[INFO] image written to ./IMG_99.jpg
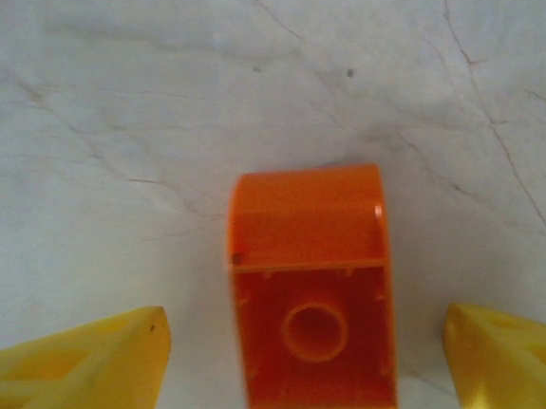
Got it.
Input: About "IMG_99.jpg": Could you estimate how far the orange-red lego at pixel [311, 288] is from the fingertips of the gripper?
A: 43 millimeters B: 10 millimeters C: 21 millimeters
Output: C
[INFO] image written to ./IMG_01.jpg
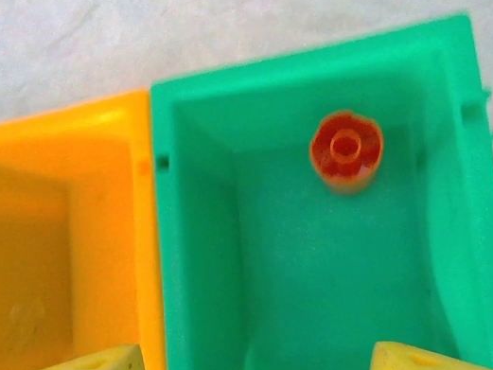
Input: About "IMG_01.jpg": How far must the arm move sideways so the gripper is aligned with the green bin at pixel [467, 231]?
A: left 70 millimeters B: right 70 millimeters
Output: B
